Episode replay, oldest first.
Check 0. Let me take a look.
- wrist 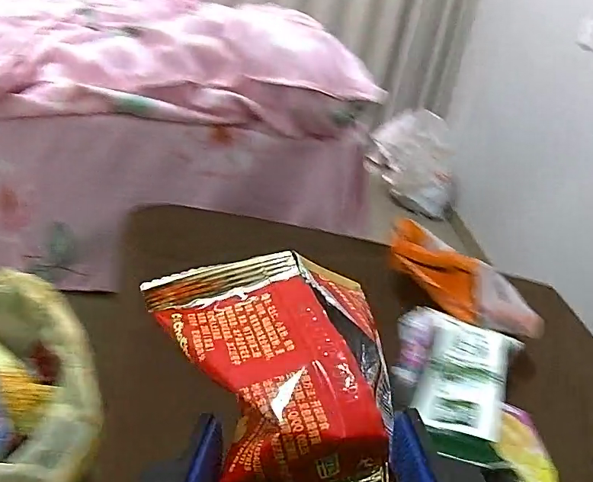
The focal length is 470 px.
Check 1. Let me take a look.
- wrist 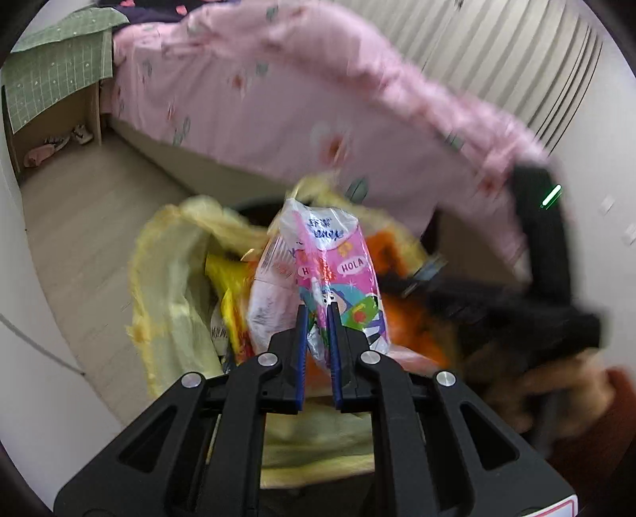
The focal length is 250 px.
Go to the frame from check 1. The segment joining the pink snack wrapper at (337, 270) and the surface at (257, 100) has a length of 53 centimeters.
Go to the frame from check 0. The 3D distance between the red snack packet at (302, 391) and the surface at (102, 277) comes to 60 centimeters.
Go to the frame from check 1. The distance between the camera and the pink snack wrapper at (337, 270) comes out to 14 centimeters.
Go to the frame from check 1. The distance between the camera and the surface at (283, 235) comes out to 15 centimeters.
